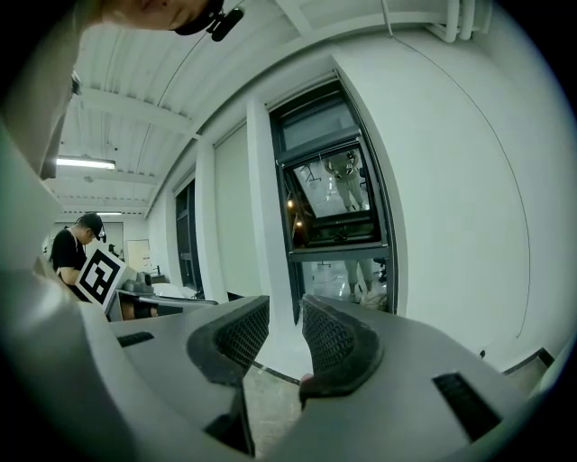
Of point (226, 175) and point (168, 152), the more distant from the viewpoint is point (168, 152).
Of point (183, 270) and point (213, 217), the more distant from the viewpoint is point (183, 270).
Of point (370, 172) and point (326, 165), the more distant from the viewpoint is point (326, 165).
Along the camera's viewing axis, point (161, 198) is 8 feet out.
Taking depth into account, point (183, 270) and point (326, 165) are 10 feet apart.
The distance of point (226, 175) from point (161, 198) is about 8 feet.
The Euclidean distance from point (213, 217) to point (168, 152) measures 5 feet.
